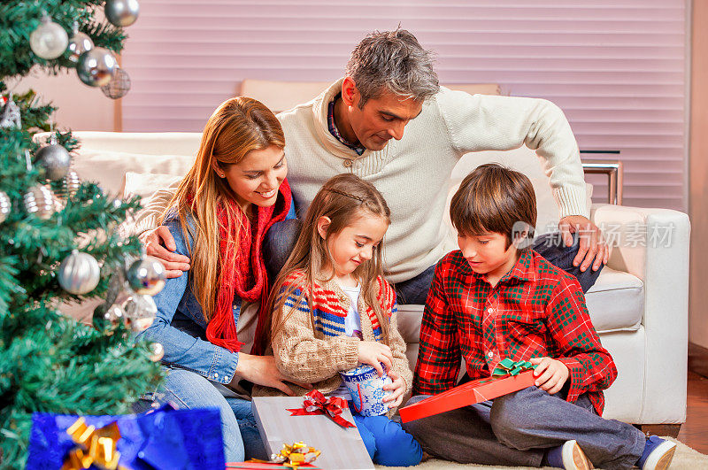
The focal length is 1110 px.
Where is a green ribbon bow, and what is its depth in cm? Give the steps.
Location: (511, 367)
Edges: (492, 372), (535, 365)
Apparent size = sqrt((535 - 492)^2 + (372 - 365)^2) = 44 px
Actual size ≈ 8.6 cm
Distance from the camera = focal length * actual size / apparent size = 1110 * 8.6 / 44 = 217.0 cm
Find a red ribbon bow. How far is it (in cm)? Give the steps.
Location: (323, 407)
Edges: (288, 408), (353, 425)
Apparent size = sqrt((353 - 288)^2 + (425 - 408)^2) = 67 px
Actual size ≈ 13.2 cm
Distance from the camera = focal length * actual size / apparent size = 1110 * 13.2 / 67 = 218.7 cm
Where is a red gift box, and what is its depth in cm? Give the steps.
Location: (468, 395)
Edges: (401, 414), (534, 377)
Apparent size = sqrt((534 - 401)^2 + (414 - 377)^2) = 138 px
Actual size ≈ 26.7 cm
Distance from the camera = focal length * actual size / apparent size = 1110 * 26.7 / 138 = 214.8 cm
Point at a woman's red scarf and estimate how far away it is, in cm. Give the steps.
Location: (245, 272)
Edges: (226, 348), (284, 180)
Apparent size = sqrt((284 - 226)^2 + (348 - 180)^2) = 178 px
Actual size ≈ 37.7 cm
Distance from the camera = focal length * actual size / apparent size = 1110 * 37.7 / 178 = 235.1 cm
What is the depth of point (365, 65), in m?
2.343
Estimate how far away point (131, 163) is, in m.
2.818
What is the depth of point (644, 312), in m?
2.649
